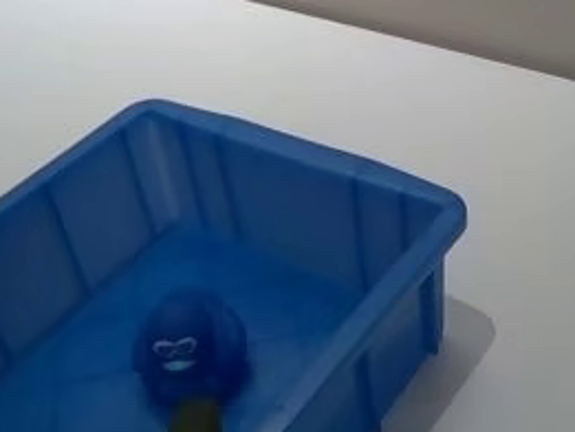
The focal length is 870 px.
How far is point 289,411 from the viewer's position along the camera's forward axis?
0.274 m

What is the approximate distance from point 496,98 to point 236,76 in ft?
0.557

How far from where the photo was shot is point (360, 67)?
0.561m

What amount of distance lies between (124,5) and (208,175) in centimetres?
28.9

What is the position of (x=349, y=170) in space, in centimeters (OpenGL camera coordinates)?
(2.6, 1.9, -36.4)

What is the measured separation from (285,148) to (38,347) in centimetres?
14.2

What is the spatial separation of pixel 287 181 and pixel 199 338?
83 millimetres

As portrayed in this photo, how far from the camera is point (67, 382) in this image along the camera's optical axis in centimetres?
38.6

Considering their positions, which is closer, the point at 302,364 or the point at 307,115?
the point at 302,364

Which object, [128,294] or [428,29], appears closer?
[128,294]

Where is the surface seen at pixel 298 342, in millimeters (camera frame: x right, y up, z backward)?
(6, -56, -386)

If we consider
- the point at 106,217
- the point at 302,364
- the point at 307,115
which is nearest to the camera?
the point at 302,364

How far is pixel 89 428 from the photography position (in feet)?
1.202

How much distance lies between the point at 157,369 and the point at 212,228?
0.369ft

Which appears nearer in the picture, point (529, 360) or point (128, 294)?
point (529, 360)

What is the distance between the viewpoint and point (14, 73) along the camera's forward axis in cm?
60.8

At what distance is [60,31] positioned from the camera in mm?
644

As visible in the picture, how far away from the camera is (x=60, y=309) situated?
1.346ft

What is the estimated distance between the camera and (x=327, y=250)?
400 mm

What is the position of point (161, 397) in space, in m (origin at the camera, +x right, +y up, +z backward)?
(-0.049, -0.073, -0.356)

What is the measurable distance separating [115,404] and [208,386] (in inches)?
1.86

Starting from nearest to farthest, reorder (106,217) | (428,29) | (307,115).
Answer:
1. (106,217)
2. (307,115)
3. (428,29)

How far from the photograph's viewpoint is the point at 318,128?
0.516m
